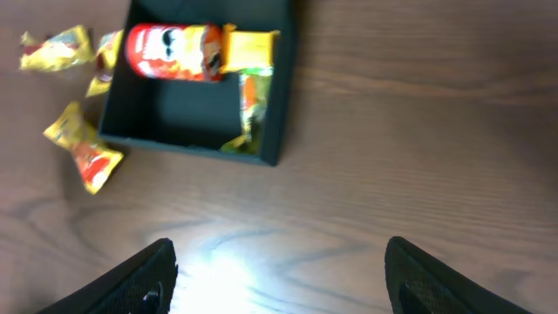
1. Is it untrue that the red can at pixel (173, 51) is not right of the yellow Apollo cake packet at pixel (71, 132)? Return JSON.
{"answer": "yes"}
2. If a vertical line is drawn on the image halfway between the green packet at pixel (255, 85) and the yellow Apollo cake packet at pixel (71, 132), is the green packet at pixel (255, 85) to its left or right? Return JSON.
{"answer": "right"}
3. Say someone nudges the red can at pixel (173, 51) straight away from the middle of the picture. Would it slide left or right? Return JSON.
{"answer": "left"}
